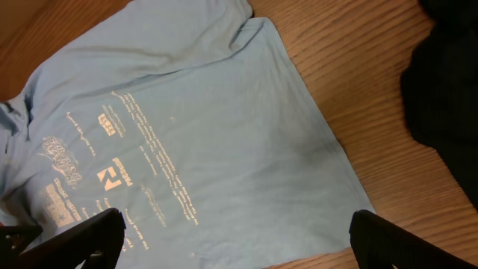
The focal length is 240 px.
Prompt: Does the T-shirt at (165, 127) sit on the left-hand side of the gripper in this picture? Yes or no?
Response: Yes

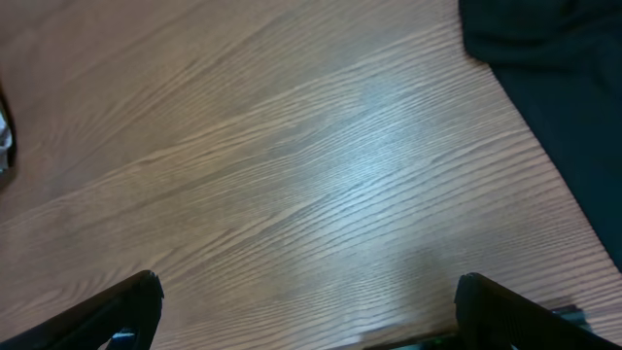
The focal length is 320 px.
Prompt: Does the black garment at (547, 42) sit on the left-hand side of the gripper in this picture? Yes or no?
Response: No

